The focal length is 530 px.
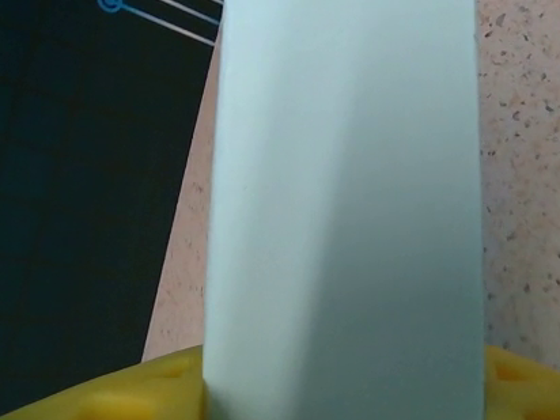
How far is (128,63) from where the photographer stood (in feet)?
1.323

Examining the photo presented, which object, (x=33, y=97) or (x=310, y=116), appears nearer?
(x=310, y=116)

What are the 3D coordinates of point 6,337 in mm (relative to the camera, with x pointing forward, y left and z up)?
(371, 179, -84)

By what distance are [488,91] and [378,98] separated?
0.146 metres

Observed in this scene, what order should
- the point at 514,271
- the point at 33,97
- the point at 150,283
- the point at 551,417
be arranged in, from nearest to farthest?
the point at 551,417
the point at 514,271
the point at 33,97
the point at 150,283

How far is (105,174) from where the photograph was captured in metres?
0.399

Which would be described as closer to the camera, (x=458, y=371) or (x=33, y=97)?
(x=458, y=371)

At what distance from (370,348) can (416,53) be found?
4.0 centimetres

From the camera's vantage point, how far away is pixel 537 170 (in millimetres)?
173

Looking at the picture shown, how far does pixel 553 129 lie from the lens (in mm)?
171

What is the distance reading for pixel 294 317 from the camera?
0.072 m

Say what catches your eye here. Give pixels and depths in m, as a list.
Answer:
- pale blue strip [348, 169]: 0.071 m

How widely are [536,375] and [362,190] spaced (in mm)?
38

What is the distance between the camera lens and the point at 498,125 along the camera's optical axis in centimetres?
19.0

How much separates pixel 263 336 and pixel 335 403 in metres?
0.013

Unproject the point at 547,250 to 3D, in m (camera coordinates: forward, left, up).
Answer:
(0.165, -0.087, -0.013)

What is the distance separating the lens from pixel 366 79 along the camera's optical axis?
0.233ft

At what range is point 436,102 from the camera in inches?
2.76
